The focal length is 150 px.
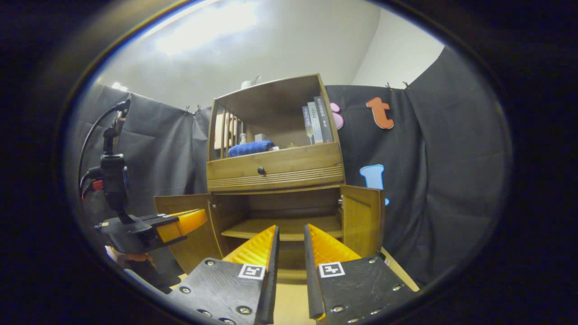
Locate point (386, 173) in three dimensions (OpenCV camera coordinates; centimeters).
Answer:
(60.7, 5.1, 74.6)

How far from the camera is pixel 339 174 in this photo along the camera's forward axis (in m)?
0.440

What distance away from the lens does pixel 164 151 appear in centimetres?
68.1

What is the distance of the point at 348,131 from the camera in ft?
2.755

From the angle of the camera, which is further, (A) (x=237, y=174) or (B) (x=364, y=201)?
(A) (x=237, y=174)

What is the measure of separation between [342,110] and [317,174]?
0.681 meters

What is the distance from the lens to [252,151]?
1.781ft

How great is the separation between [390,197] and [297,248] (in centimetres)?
70.5

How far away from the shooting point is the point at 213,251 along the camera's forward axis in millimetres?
427

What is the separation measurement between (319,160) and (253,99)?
0.592 metres

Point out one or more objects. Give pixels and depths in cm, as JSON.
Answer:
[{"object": "brown wooden double-door shoe cabinet", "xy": [275, 166], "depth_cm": 48.8}, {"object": "open shelf", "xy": [284, 228], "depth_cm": 60.5}]

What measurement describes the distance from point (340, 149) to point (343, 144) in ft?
1.388

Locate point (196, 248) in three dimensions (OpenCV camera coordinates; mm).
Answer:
(-325, 327, 354)

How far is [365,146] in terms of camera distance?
802 millimetres

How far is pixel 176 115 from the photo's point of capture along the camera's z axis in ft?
2.918

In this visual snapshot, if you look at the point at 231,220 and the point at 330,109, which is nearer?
the point at 330,109

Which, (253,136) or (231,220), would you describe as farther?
(253,136)

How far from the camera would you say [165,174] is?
2.081 ft
